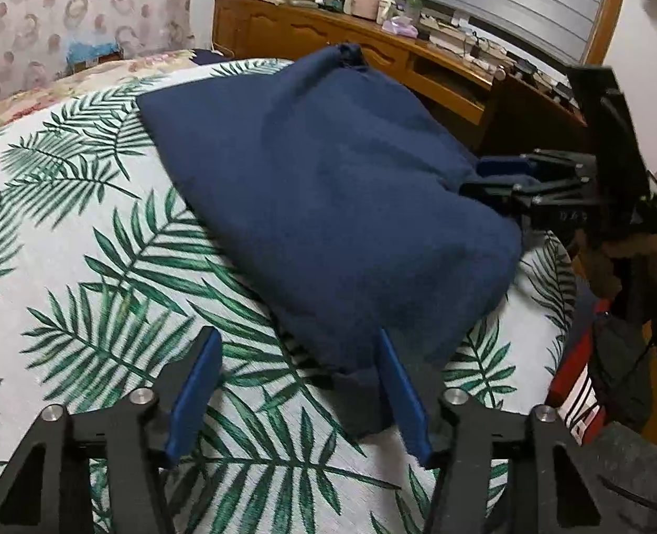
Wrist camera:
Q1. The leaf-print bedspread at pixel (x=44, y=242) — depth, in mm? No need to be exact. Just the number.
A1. 138

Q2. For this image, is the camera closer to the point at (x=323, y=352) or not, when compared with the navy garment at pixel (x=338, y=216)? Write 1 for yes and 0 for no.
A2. 1

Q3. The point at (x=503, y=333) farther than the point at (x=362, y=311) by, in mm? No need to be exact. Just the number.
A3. 51

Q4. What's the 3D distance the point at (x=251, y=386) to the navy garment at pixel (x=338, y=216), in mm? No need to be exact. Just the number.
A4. 91

